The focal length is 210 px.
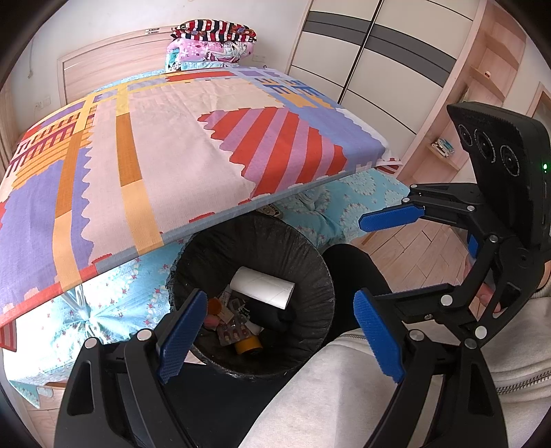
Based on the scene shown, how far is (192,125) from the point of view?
0.246m

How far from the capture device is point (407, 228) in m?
1.444

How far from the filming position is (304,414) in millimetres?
128

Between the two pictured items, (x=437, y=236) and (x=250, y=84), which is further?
(x=437, y=236)

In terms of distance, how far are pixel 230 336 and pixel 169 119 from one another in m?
0.368

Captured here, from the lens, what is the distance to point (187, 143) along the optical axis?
22.2 cm

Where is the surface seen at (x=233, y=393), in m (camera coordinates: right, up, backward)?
(-0.066, -0.215, -0.225)

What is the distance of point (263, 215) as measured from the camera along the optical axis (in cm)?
32.1

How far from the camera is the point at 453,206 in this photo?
12.5cm

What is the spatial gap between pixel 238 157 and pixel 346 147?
189 millimetres

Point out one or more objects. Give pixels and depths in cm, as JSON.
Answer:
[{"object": "bed", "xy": [165, 138], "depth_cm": 21.9}, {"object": "bin", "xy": [255, 303], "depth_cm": 33.3}]

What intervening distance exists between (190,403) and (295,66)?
2721mm

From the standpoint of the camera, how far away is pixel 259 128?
0.917 feet

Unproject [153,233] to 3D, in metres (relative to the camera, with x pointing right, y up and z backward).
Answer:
(-0.112, 0.002, -0.160)

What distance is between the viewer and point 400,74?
113.2cm

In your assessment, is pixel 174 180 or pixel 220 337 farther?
pixel 220 337

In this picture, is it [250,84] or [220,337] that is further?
[250,84]

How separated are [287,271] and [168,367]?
304 mm
